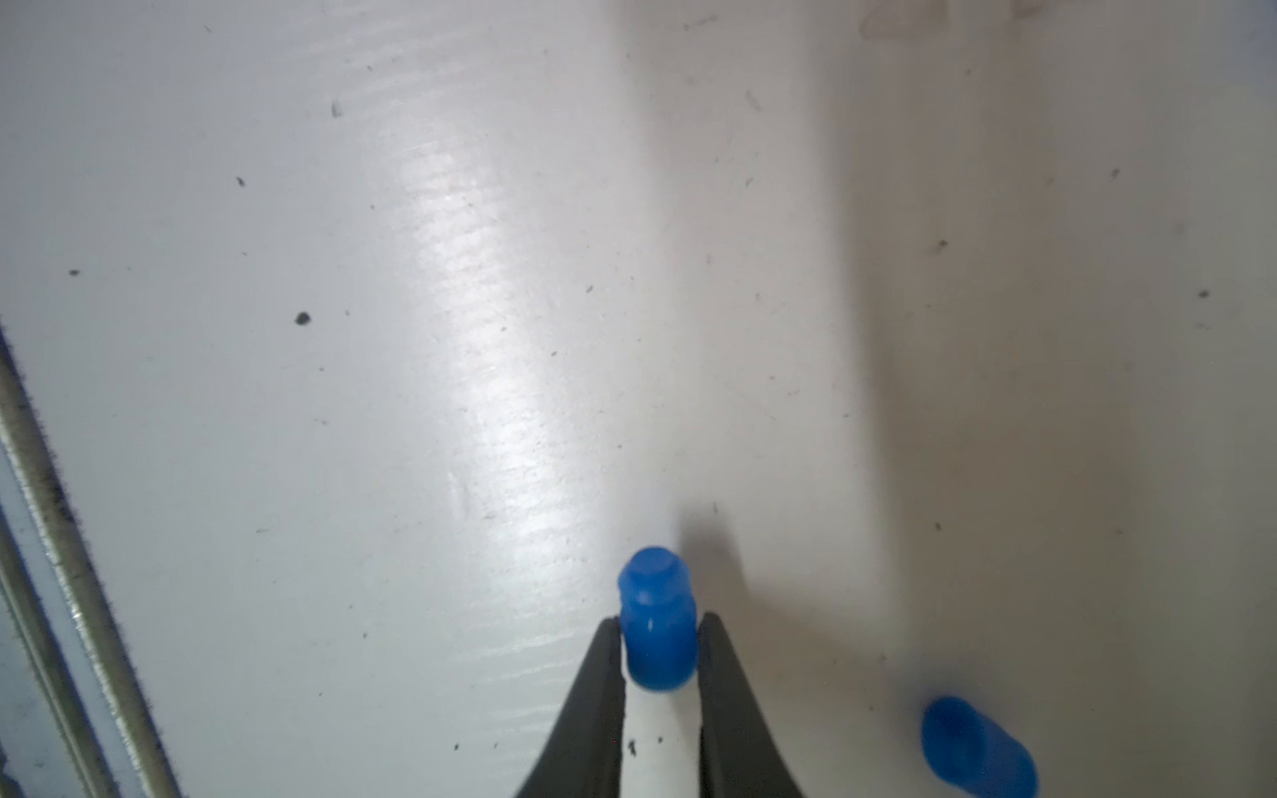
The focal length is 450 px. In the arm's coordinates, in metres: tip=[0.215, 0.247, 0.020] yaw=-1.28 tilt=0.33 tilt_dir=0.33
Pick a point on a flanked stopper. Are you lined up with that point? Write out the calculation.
Flanked stopper: at (656, 587)
Going straight down, the gripper lands at: (651, 645)
Error right in the image ≈ 0.000 m
Error up in the image ≈ 0.016 m
Image right, in the arm's axes = (cos(yaw), sin(yaw)) = (cos(-1.28), sin(-1.28)) = (0.287, -0.958)
Image up, in the arm's axes = (-sin(yaw), cos(yaw)) = (0.958, 0.287)
Move = error right × image right + error up × image up = 0.000 × (0.287, -0.958) + 0.016 × (0.958, 0.287) = (0.015, 0.005) m
Target = tip + move = (0.215, 0.247) + (0.015, 0.005) = (0.230, 0.252) m
Distance to move = √(0.015² + 0.005²) = 0.016 m
Lined up (within 0.02 m)? 0.016 < 0.02, so yes
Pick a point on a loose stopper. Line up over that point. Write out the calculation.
Loose stopper: at (978, 749)
Going straight down, the gripper lands at: (651, 645)
Error right in the image ≈ 0.070 m
Error up in the image ≈ -0.021 m
Image right, in the arm's axes = (cos(yaw), sin(yaw)) = (cos(-1.28), sin(-1.28)) = (0.287, -0.958)
Image up, in the arm's axes = (-sin(yaw), cos(yaw)) = (0.958, 0.287)
Move = error right × image right + error up × image up = 0.070 × (0.287, -0.958) + (-0.021) × (0.958, 0.287) = (0.000, -0.073) m
Target = tip + move = (0.215, 0.247) + (0.000, -0.073) = (0.215, 0.174) m
Distance to move = √(0.000² + (-0.073)²) = 0.073 m
Lined up already (within 0.02 m)? 0.073 ≥ 0.02, so no
